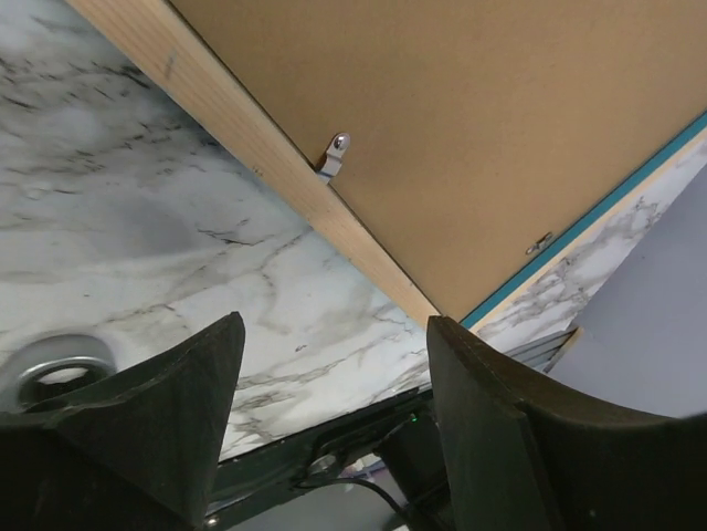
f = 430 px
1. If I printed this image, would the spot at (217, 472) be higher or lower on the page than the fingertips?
Lower.
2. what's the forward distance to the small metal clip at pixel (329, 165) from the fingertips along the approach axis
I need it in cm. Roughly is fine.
5 cm.
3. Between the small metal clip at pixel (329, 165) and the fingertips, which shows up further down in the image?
The fingertips.
